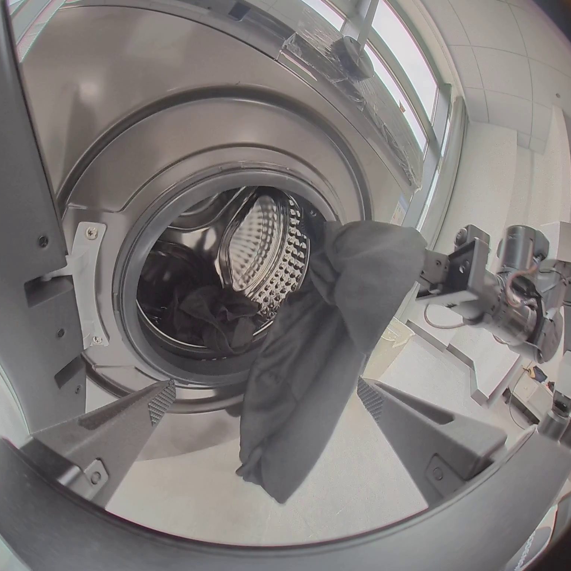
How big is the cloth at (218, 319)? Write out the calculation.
Actual span: about 17.7 cm
Endpoints: (170, 303), (254, 331)
Span in pixels = sqrt((254 - 170)^2 + (331 - 303)^2) = 89 px
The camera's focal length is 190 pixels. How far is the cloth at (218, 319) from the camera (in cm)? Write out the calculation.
Depth = focal length * actual span / span in pixels = 190 * 17.7 / 89 = 37.8 cm
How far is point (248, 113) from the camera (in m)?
0.137
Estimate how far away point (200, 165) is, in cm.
14.3
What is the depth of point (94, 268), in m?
0.133
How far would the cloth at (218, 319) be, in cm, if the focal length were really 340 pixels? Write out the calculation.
Depth = focal length * actual span / span in pixels = 340 * 17.7 / 89 = 67.6 cm
